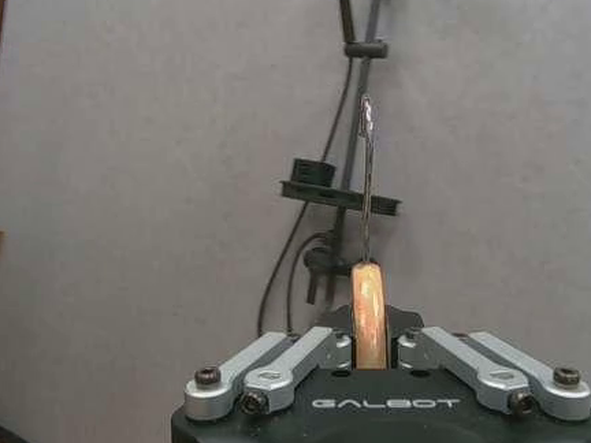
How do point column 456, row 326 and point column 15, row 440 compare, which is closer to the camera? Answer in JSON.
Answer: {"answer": "point column 456, row 326"}
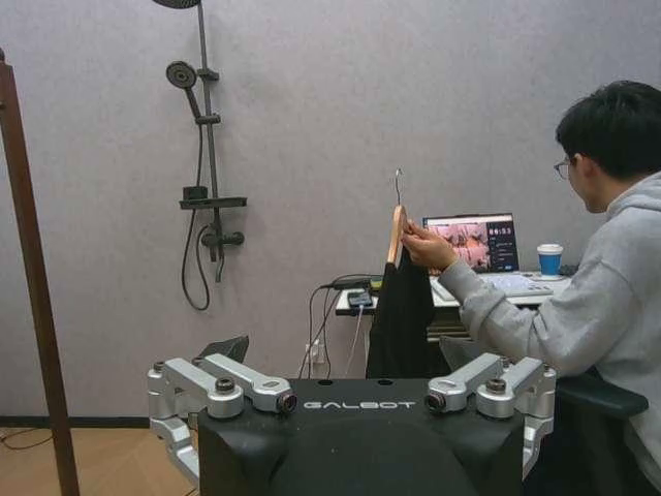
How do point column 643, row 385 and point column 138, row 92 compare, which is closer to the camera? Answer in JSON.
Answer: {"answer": "point column 643, row 385"}
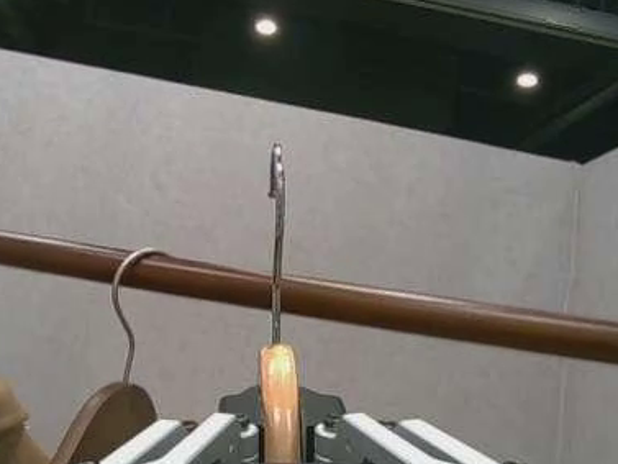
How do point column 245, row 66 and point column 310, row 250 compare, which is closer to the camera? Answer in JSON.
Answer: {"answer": "point column 310, row 250"}
